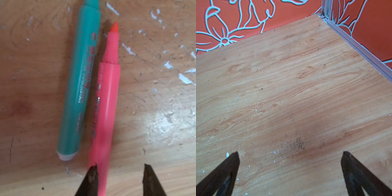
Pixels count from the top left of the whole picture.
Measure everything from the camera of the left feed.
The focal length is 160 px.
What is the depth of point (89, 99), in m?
0.121
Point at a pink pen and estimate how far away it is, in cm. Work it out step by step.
Position in the image: (105, 107)
Opposite edges: (95, 112), (115, 114)
Size in the image = √((115 − 95)² + (114 − 112)²) = 20 px
Physical size ≈ 1.3 cm
Distance = focal length × physical size / size in the image = 160 × 1.3 / 20 = 10.4 cm
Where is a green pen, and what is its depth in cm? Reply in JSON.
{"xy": [78, 75], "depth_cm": 10.6}
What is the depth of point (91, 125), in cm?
12.3
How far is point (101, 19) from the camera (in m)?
0.115
